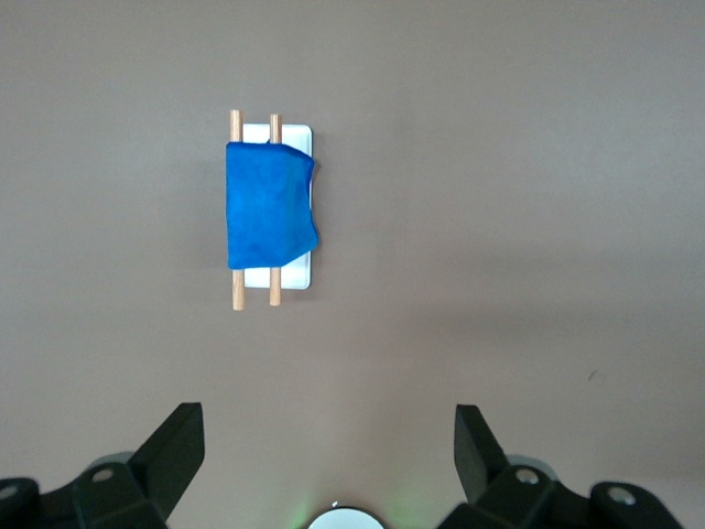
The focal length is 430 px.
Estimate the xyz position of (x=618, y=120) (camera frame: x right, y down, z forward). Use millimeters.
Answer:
(377, -213, 608)

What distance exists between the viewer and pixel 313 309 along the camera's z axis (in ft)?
2.193

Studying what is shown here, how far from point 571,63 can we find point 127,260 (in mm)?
723

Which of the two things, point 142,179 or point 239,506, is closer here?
point 142,179

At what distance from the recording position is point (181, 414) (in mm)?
144

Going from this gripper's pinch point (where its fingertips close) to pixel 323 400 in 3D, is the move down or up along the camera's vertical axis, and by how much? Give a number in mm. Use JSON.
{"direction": "down", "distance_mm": 150}

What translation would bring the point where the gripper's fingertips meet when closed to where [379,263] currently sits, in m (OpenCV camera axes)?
(0.046, -0.070, 0.489)

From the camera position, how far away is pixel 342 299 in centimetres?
66.4

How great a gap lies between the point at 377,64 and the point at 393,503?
2.282 feet

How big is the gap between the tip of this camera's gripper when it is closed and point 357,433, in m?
0.572

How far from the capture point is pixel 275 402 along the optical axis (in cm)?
69.5

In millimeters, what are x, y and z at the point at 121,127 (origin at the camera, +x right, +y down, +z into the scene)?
(-352, -213, 636)

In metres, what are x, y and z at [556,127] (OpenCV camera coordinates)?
(0.290, -0.205, 0.612)

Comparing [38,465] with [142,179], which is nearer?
[142,179]

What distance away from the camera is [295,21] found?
60.4 centimetres

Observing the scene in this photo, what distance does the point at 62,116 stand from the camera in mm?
636

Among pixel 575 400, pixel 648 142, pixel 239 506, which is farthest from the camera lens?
pixel 239 506

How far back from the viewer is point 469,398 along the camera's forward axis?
0.681 meters

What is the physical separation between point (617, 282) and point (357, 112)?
467 mm

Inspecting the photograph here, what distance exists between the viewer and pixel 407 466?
703 millimetres

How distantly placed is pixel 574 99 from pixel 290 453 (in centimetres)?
70.0

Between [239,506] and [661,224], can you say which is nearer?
[661,224]

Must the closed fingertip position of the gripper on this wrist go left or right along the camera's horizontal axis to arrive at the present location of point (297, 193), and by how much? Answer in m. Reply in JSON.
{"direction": "left", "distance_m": 0.068}

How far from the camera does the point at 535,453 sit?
69.1 centimetres

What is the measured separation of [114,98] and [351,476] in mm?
701

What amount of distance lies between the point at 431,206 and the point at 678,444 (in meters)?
0.553

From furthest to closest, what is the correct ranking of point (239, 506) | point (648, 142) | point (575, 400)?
point (239, 506) → point (575, 400) → point (648, 142)
